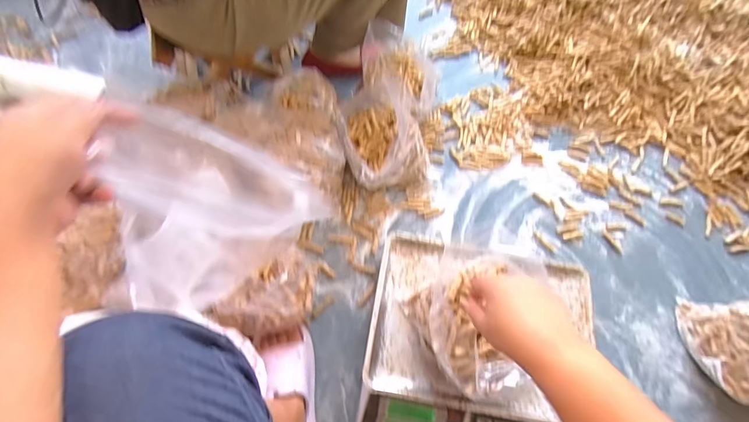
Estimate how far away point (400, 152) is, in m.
0.74
